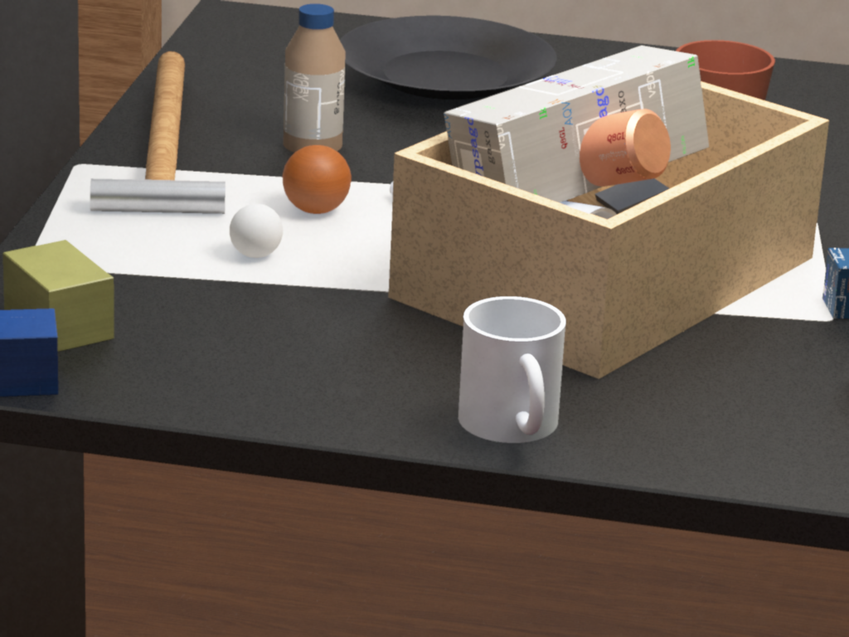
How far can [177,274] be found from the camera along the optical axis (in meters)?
2.061

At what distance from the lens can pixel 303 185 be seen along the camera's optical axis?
2.148m

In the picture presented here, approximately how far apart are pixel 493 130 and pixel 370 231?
23.0 centimetres

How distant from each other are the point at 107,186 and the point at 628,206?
0.427 metres

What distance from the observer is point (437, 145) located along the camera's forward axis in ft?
6.596

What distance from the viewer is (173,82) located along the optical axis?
237.3 centimetres

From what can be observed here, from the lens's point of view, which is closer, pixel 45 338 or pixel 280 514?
pixel 45 338

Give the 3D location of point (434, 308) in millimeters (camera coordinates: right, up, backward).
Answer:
(8, 7, -2013)

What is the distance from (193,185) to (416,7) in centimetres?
250.3

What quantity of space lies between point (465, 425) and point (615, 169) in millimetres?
256

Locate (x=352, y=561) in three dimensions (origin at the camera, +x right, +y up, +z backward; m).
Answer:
(-0.095, -0.321, -3.478)

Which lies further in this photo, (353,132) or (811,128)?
(353,132)

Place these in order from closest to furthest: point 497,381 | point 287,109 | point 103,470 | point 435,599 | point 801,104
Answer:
point 497,381
point 287,109
point 801,104
point 435,599
point 103,470

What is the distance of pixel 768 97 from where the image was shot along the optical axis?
2.479m

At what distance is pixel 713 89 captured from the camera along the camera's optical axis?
2.145 metres

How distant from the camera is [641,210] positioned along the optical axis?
1912 mm

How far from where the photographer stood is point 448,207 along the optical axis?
197.1 cm
